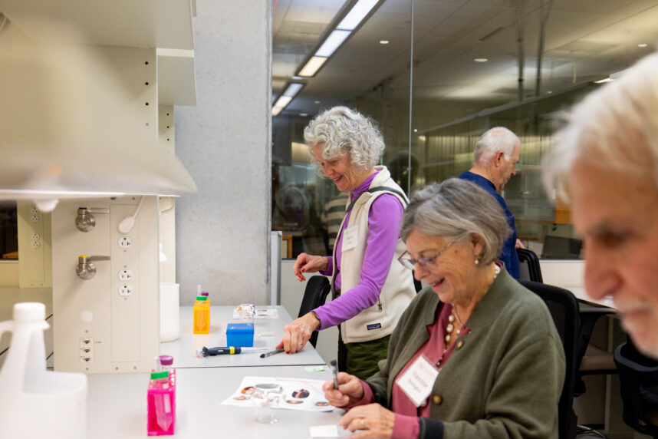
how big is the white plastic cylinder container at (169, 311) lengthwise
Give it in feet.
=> approx. 0.6ft
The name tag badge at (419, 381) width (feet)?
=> approx. 0.3ft
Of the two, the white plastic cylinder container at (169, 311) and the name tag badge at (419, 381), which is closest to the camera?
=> the name tag badge
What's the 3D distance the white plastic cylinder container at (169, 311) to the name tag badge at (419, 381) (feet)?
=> approx. 3.4ft
